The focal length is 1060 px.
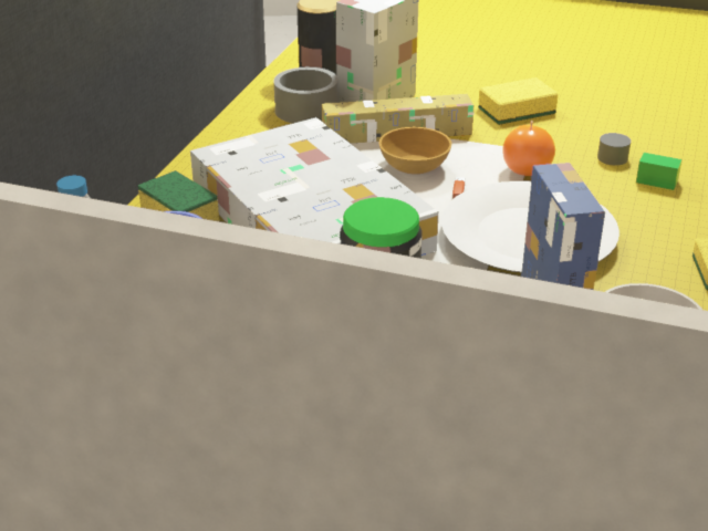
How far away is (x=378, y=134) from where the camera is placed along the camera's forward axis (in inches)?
57.43

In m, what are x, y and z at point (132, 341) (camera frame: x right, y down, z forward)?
(-0.156, 0.053, 0.739)

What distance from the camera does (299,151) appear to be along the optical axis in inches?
52.16

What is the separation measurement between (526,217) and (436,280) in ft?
2.242

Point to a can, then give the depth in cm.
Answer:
(316,33), 157.0 cm

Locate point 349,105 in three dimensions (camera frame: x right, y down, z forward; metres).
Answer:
(-0.007, -0.220, 1.457)

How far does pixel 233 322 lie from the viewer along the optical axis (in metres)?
0.697

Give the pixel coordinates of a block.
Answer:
(658, 170)

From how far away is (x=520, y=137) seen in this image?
134.8 cm

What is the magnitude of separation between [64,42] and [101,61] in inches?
4.24

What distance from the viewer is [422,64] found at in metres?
1.688

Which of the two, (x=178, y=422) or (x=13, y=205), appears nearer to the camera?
(x=13, y=205)

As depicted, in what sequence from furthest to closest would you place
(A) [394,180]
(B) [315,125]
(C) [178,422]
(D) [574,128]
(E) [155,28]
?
(E) [155,28] → (D) [574,128] → (B) [315,125] → (A) [394,180] → (C) [178,422]

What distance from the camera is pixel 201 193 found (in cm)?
127.1

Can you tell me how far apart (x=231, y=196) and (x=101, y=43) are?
1.627 feet

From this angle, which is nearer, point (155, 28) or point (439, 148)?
point (439, 148)

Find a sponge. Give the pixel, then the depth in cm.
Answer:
[518, 101], 149.9 cm

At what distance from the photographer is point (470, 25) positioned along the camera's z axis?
5.990 feet

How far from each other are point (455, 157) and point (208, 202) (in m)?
0.357

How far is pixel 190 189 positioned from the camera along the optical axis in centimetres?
127.8

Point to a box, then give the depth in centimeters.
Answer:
(399, 115), 144.8 centimeters
